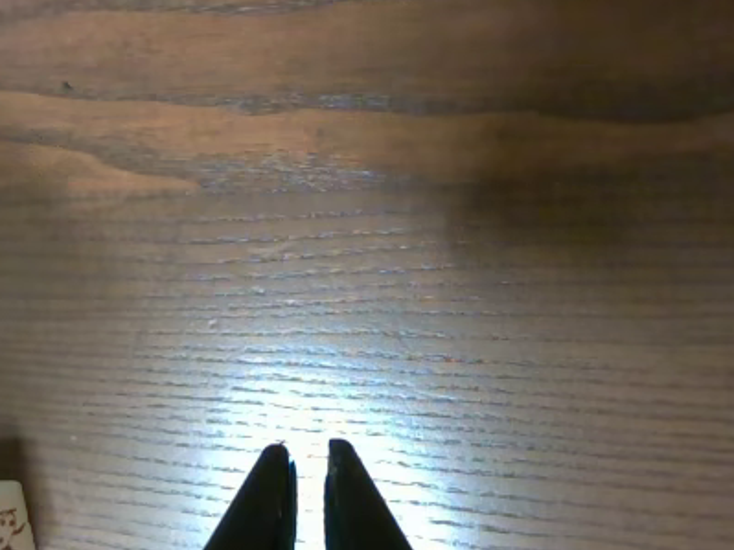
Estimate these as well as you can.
**How far off is the surface at (333, 466) from whoever took this picture, in inches? Just the number.**
3.3

**How far off is the surface at (558, 436) from whoever took this picture, in inches? Just the number.**
6.2

**How far off is the surface at (357, 155) from whoever took this picture, in inches? Just the number.**
6.1

**How far off is the surface at (164, 2) from whoever took this picture, in inches? Just the number.**
6.2

**How far off is the surface at (256, 236) from whoever took this picture, in inches? Just the number.**
6.4

**How far off is the surface at (157, 157) from whoever took this picture, in inches? Just the number.**
6.5

**Work out how far the surface at (357, 155) is from the surface at (83, 398). Report lengths in inches. Just the number.**
4.4

